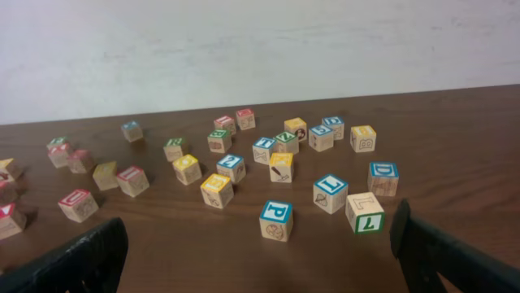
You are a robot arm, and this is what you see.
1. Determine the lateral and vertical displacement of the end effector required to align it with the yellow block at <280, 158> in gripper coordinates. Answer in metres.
0.031 m right; 0.099 m down
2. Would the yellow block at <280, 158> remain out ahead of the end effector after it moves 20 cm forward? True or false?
True
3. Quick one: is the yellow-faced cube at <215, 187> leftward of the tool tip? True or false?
True
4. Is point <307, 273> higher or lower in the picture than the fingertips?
Lower
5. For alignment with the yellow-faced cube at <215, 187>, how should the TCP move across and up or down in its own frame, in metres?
0.054 m left; 0.117 m down
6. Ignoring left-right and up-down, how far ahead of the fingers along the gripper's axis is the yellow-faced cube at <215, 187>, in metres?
0.211 m
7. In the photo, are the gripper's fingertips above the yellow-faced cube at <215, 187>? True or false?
False
